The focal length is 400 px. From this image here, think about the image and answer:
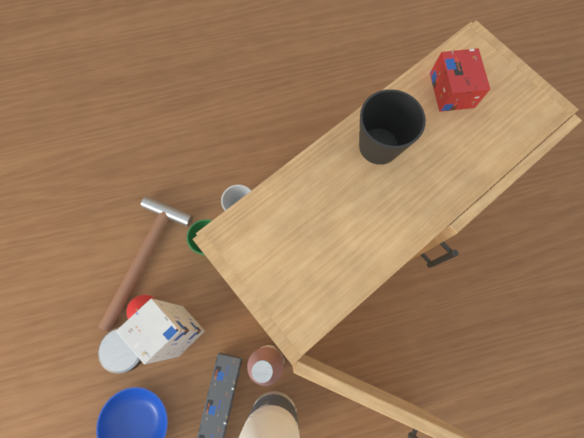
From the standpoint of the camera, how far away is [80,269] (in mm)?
841

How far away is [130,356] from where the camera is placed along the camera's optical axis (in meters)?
0.76

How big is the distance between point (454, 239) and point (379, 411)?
0.51 m

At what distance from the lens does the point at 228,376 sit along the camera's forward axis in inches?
29.58

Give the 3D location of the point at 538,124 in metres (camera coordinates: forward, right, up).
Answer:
(0.566, 0.347, 0.133)

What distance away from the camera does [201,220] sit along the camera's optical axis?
775 millimetres

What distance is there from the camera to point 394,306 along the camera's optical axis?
828mm

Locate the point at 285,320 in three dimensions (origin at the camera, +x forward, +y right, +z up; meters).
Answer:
(0.490, -0.008, -0.123)

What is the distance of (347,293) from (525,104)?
376 mm

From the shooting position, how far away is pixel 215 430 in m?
0.73

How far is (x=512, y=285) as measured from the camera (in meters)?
0.84

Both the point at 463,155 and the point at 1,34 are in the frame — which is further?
the point at 1,34

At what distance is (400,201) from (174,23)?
80.0 centimetres

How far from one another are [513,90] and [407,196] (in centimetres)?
23.1

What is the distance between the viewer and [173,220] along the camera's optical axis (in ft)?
2.81

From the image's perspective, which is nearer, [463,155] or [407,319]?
[463,155]

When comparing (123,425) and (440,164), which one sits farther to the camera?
(123,425)
